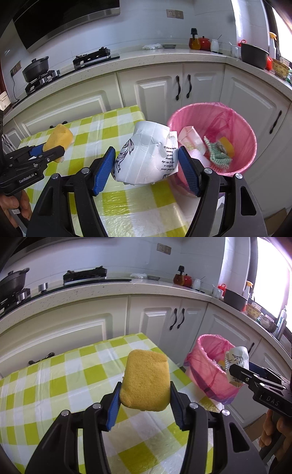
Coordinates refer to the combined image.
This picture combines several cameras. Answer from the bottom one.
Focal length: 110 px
* **distance camera to the yellow sponge near (146, 380) (cm):** 11.0
* **the yellow sponge near (146, 380) breadth (cm):** 4.8
* **viewer distance to the bin near (206, 368) (cm):** 28.1
